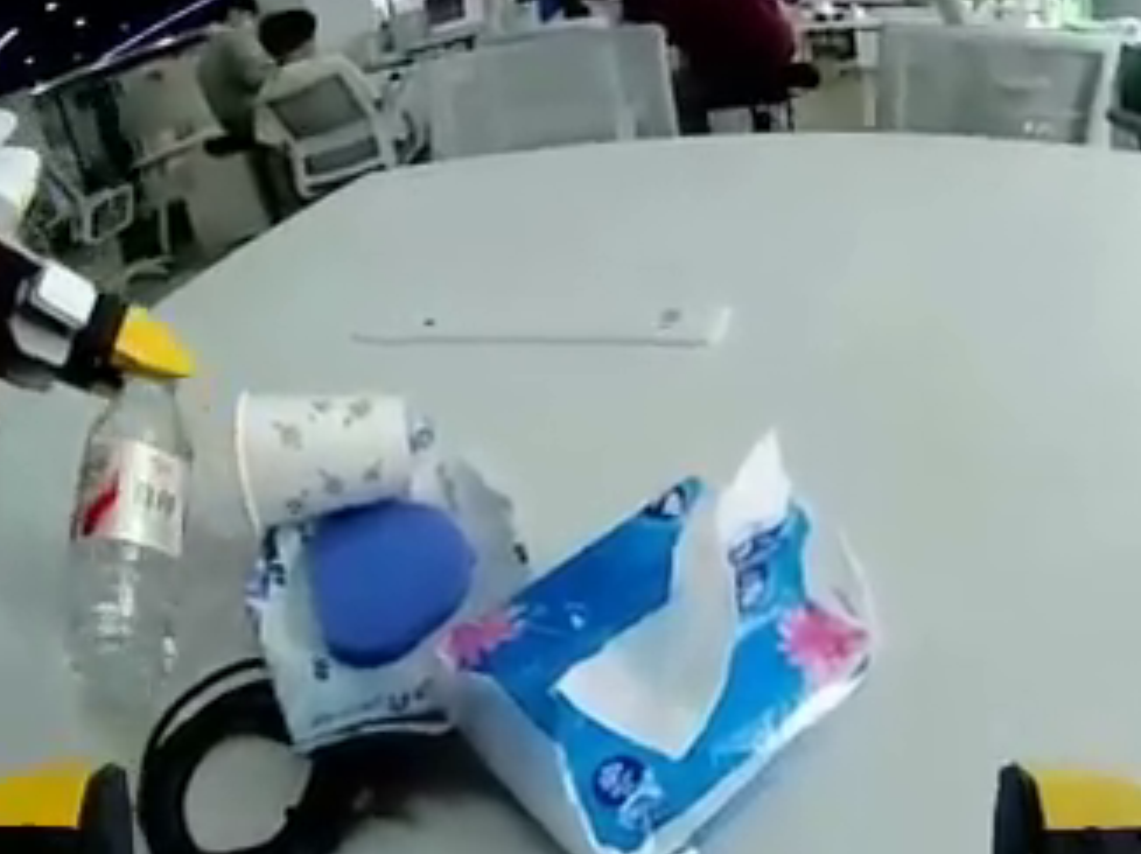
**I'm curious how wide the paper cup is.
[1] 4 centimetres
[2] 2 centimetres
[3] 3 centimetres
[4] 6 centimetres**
[4]

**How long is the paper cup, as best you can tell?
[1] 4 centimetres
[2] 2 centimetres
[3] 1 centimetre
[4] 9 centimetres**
[4]

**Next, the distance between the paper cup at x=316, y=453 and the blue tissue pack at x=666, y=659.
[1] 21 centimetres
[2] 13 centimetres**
[1]

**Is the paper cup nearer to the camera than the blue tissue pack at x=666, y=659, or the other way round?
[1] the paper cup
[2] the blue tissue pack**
[2]

